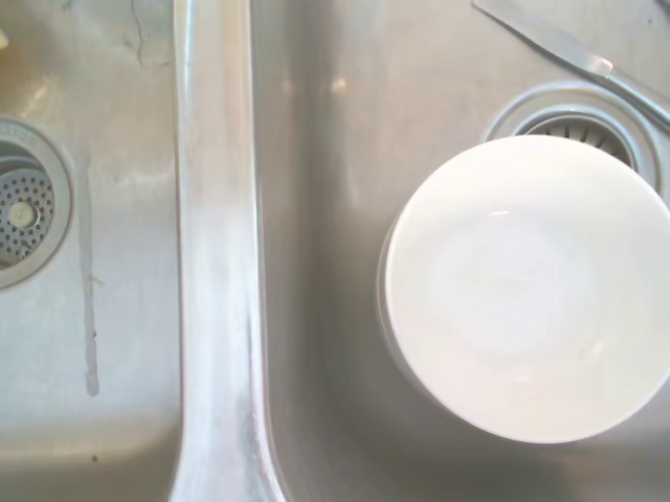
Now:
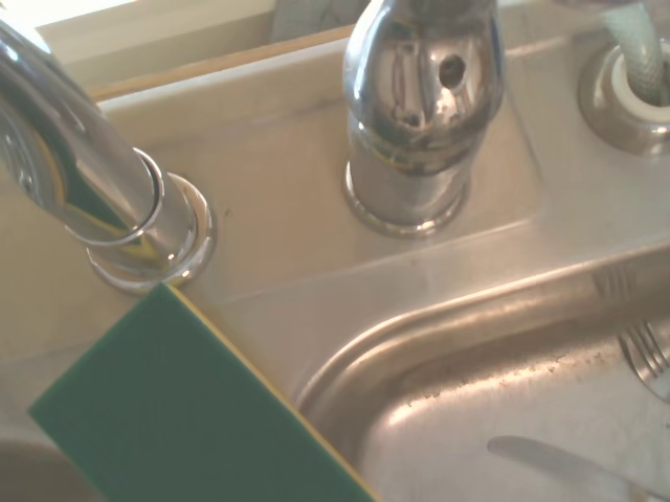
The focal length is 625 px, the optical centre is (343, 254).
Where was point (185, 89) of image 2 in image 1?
out of view
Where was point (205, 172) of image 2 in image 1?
out of view
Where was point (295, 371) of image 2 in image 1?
out of view
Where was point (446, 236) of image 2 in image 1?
out of view
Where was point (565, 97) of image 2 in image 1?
out of view
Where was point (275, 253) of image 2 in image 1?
out of view
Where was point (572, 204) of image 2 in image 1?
out of view
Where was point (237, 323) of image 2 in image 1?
out of view
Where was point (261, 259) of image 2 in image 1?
out of view
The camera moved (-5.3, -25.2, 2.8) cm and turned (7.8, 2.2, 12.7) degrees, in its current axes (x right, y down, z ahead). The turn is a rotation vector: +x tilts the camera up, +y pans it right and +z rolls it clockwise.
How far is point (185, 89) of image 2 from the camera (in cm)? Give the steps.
Match in image 1: out of view, so can't triangulate
Depth by eye ≈ 25.7 cm
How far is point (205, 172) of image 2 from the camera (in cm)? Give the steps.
Match in image 1: out of view, so can't triangulate
Depth by eye ≈ 25.0 cm
